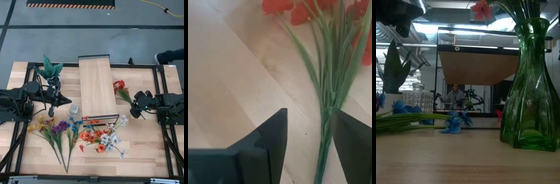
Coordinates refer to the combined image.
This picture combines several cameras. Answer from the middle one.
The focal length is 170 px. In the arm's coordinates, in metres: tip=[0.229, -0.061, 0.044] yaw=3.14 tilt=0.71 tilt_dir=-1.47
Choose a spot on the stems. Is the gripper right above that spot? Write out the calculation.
Stems: pixel (324, 148)
Spot straight below the gripper: (307, 130)
Error right in the picture ≈ 0.016 m
Error up in the picture ≈ -0.017 m
Picture right, in the arm's axes = (cos(yaw), sin(yaw)) = (cos(3.14), sin(3.14)) = (-1.000, 0.002)
Picture up, in the arm's axes = (-sin(yaw), cos(yaw)) = (-0.002, -1.000)
Move = error right · picture right + error up · picture up = 0.016 · (-1.000, 0.002) + (-0.017) · (-0.002, -1.000) = (-0.016, 0.017) m
Goal = tip + move = (0.229, -0.061) + (-0.016, 0.017) = (0.213, -0.044) m
Distance to move = √((-0.016)² + 0.017²) = 0.023 m
Lined up (within 0.02 m)? 0.023 ≥ 0.02, so no
